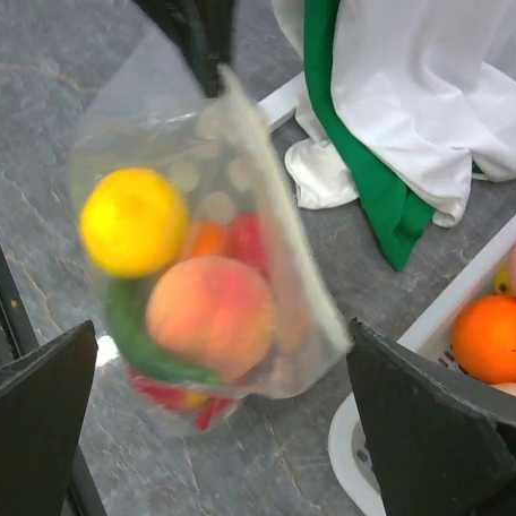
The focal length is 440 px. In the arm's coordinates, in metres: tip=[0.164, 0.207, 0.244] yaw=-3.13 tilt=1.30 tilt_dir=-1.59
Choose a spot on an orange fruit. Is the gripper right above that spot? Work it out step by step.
Orange fruit: at (501, 338)
Going straight down, the gripper lands at: (194, 418)
Offset right in the image ≈ 0.232 m
Offset up in the image ≈ 0.048 m
Image right, in the arm's axes = (cos(yaw), sin(yaw)) = (cos(-3.13), sin(-3.13)) = (-1.000, -0.012)
Image up, in the arm's axes = (-sin(yaw), cos(yaw)) = (0.012, -1.000)
Move = offset right * image right + offset up * image up = 0.232 * (-1.000, -0.012) + 0.048 * (0.012, -1.000) = (-0.231, -0.051) m
Goal = tip + move = (0.164, 0.207) + (-0.231, -0.051) = (-0.067, 0.156) m
Length of the move = sqrt((-0.231)^2 + (-0.051)^2) = 0.237 m
Lined up (within 0.02 m)? 0.237 >= 0.02, so no
